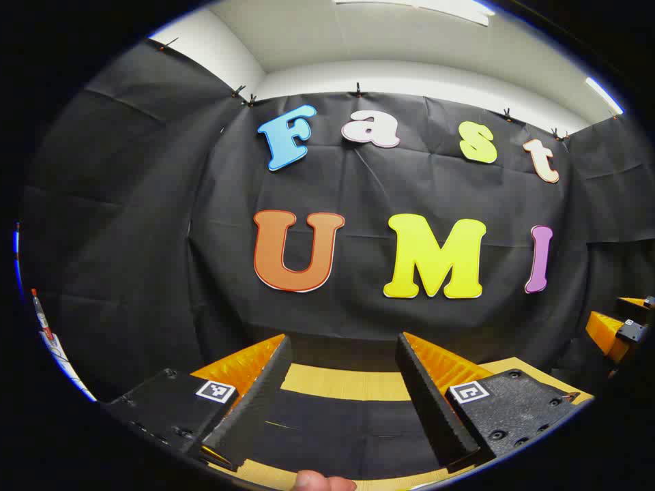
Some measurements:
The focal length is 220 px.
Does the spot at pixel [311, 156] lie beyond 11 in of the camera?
Yep.
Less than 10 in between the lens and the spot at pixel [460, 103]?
Nope.
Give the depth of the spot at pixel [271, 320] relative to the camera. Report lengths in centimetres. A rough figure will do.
65 cm.
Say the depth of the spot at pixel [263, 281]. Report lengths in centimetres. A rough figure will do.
66 cm.
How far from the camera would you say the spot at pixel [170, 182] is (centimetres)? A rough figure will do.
61 cm.
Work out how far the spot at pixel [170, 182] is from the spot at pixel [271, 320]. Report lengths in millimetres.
657 mm.
